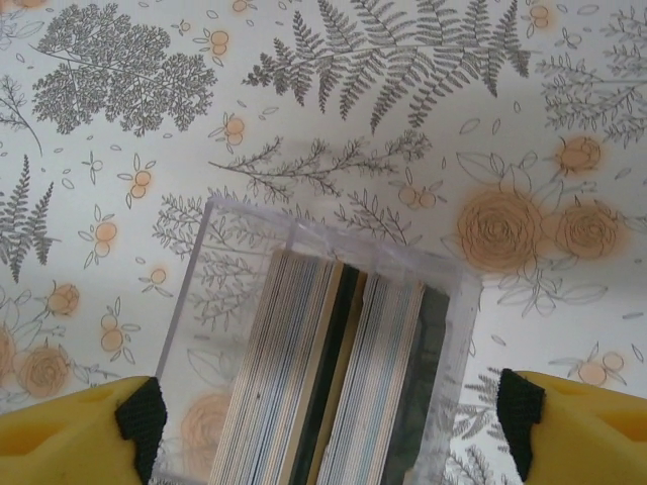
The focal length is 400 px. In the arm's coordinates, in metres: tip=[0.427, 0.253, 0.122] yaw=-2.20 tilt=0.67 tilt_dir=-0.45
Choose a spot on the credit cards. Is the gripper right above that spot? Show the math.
Credit cards: pixel (303, 384)
Where the gripper would land: (347, 373)
Error right in the picture ~ -0.015 m
Error up in the picture ~ -0.003 m
Picture right, in the arm's axes = (cos(yaw), sin(yaw)) = (cos(-2.20), sin(-2.20)) = (-0.589, -0.808)
Picture up, in the arm's axes = (-sin(yaw), cos(yaw)) = (0.808, -0.589)
Move = error right * picture right + error up * picture up = -0.015 * (-0.589, -0.808) + (-0.003) * (0.808, -0.589) = (0.006, 0.014) m
New position = tip + move = (0.427, 0.253) + (0.006, 0.014) = (0.433, 0.267) m
Distance to move = sqrt(0.006**2 + 0.014**2) = 0.015 m
Lined up (within 0.02 m)? 0.015 < 0.02, so yes
